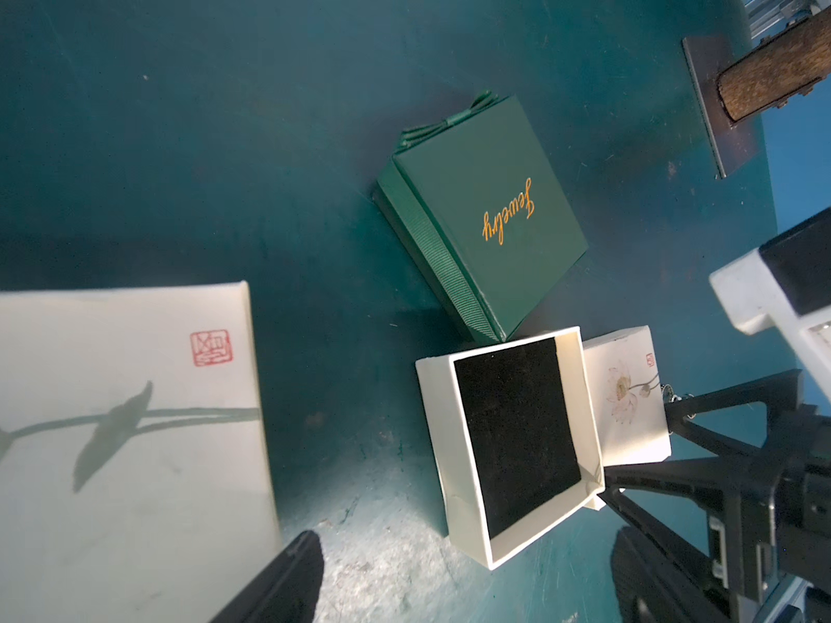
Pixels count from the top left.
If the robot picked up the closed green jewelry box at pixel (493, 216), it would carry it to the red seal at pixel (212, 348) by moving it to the left in the frame.
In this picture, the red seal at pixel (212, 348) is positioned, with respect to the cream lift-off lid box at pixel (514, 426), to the left.
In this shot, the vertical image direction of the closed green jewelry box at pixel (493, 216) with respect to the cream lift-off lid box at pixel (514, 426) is up.
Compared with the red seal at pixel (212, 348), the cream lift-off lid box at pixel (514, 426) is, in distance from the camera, farther.
